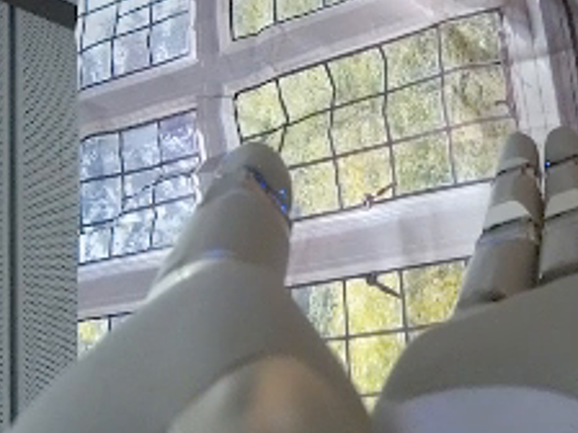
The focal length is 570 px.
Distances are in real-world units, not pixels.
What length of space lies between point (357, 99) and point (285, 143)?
103 millimetres

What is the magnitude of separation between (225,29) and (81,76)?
25.0 cm

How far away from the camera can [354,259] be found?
622mm

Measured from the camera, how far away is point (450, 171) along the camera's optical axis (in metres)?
0.555

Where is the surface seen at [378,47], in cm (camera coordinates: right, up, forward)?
(9.5, 16.9, 61.7)

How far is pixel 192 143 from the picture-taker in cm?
79.2

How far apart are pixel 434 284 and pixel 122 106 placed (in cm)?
50.8

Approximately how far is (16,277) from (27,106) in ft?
1.333

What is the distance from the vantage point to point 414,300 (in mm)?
575

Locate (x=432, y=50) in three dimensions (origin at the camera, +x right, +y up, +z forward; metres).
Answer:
(0.145, 0.158, 0.574)

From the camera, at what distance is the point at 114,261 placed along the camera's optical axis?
0.838m

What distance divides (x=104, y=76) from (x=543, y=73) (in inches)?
24.03

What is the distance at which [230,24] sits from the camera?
761mm

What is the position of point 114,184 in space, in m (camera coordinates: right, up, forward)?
(-0.213, 0.045, 0.872)

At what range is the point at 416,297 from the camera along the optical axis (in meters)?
0.573

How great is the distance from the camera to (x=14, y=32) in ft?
5.801

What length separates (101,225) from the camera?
0.870 metres
